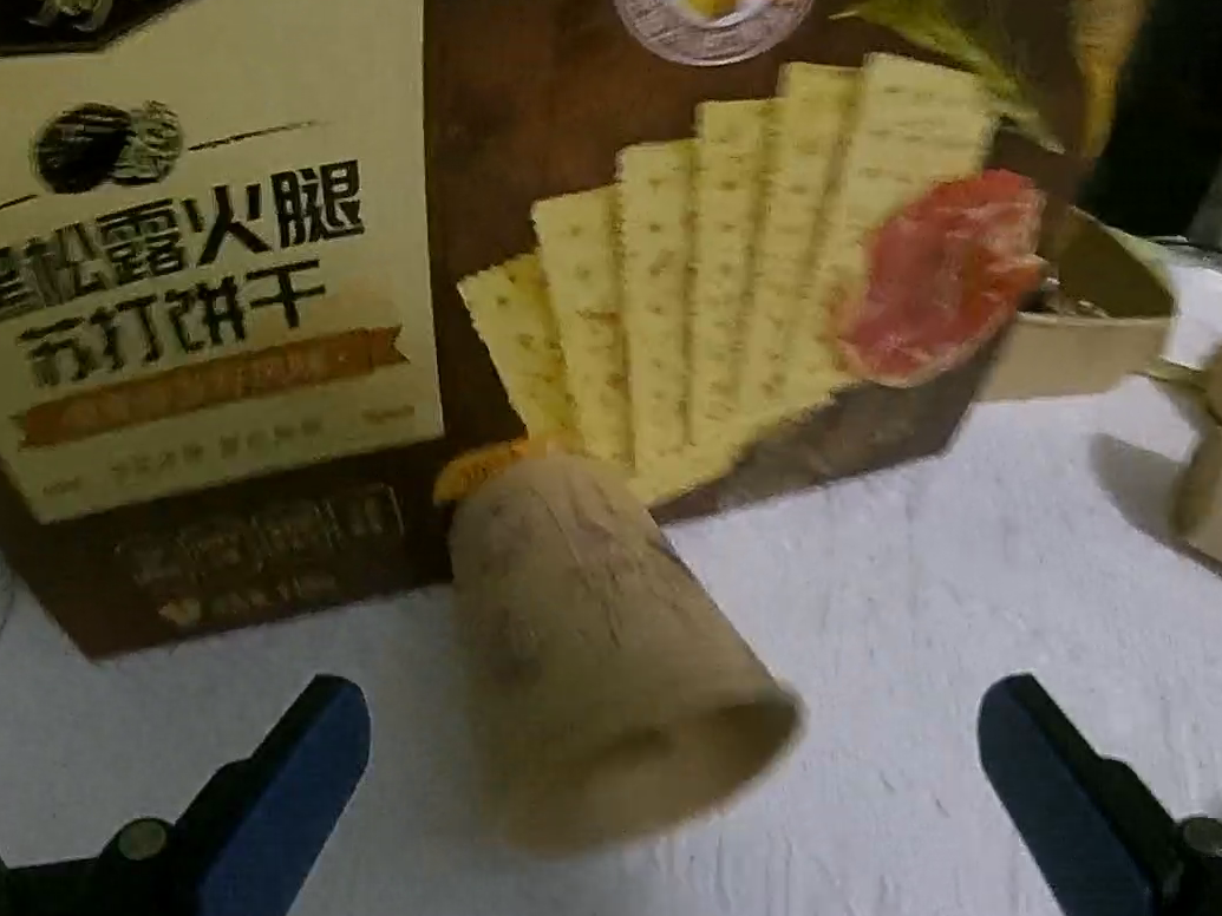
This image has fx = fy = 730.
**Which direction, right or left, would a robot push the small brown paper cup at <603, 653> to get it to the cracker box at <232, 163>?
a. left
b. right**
a.

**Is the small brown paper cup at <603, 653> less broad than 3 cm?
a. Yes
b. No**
b.

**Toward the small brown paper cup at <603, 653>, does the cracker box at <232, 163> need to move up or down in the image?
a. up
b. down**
b.

